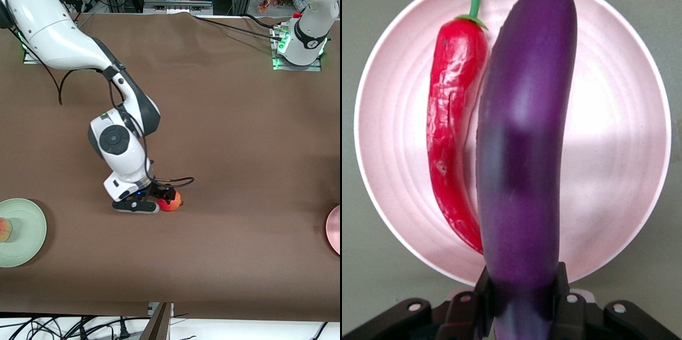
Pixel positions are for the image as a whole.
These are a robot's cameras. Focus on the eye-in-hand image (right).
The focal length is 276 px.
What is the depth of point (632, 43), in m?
0.16
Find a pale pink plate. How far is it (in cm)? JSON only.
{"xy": [610, 156], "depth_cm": 18.3}
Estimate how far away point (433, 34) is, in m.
0.17
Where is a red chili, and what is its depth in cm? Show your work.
Position in the image: (451, 141)
Opposite edges: (453, 230), (460, 15)
Apparent size = √((460 − 453)² + (230 − 15)²) = 215 px
Actual size ≈ 13.8 cm
Depth = focal length × actual size ÷ apparent size = 276 × 13.8 ÷ 215 = 17.7 cm
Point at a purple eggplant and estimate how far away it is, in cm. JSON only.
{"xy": [526, 141], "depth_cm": 9.0}
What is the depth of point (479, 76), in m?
0.17
